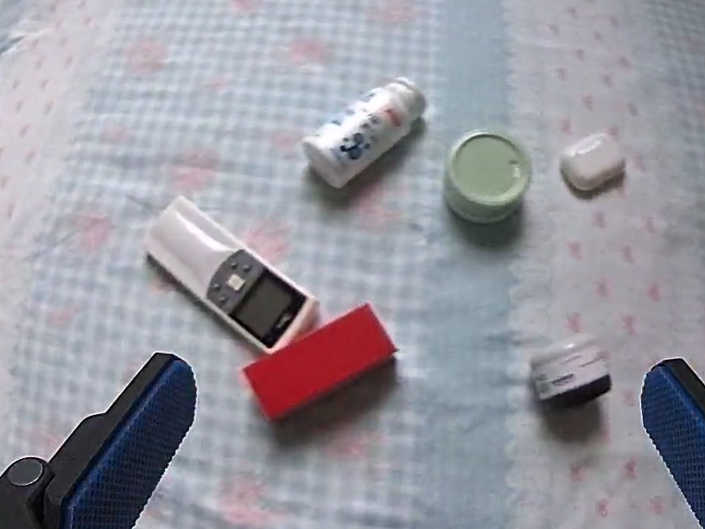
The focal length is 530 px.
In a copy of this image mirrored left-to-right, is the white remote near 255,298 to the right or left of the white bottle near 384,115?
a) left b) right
b
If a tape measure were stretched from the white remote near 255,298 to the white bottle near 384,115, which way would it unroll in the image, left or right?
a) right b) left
a
